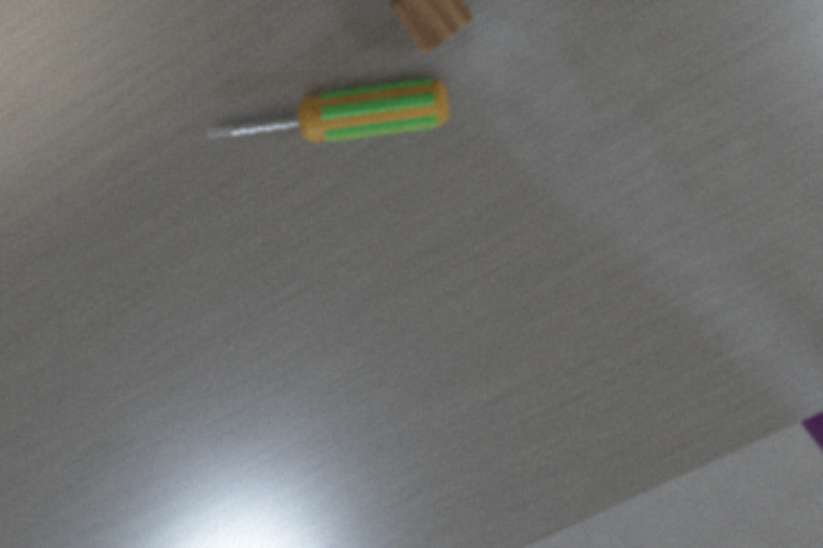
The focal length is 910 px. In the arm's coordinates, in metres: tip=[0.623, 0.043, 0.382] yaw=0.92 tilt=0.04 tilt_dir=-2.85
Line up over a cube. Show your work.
Cube: at (432, 9)
Going straight down, the gripper lands at: (411, 72)
Gap right in the picture ≈ 0.007 m
Gap up in the picture ≈ 0.027 m
Picture right, in the arm's axes = (cos(yaw), sin(yaw)) = (cos(0.92), sin(0.92)) = (0.606, 0.796)
Picture up, in the arm's axes = (-sin(yaw), cos(yaw)) = (-0.796, 0.606)
Move = gap right * picture right + gap up * picture up = 0.007 * (0.606, 0.796) + 0.027 * (-0.796, 0.606) = (-0.017, 0.022) m
Target = tip + move = (0.623, 0.043) + (-0.017, 0.022) = (0.606, 0.065) m
Distance to move = sqrt((-0.017)^2 + 0.022^2) = 0.028 m
Lined up before moving (within 0.02 m)? 0.028 >= 0.02, so no
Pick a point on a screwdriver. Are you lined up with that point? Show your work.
Screwdriver: at (361, 113)
Going straight down, the gripper lands at: (411, 72)
Gap right in the picture ≈ -0.019 m
Gap up in the picture ≈ -0.013 m
Picture right, in the arm's axes = (cos(yaw), sin(yaw)) = (cos(0.92), sin(0.92)) = (0.606, 0.796)
Picture up, in the arm's axes = (-sin(yaw), cos(yaw)) = (-0.796, 0.606)
Move = gap right * picture right + gap up * picture up = -0.019 * (0.606, 0.796) + (-0.013) * (-0.796, 0.606) = (-0.001, -0.023) m
Target = tip + move = (0.623, 0.043) + (-0.001, -0.023) = (0.622, 0.020) m
Distance to move = sqrt((-0.001)^2 + (-0.023)^2) = 0.023 m
Lined up (within 0.02 m)? 0.023 >= 0.02, so no
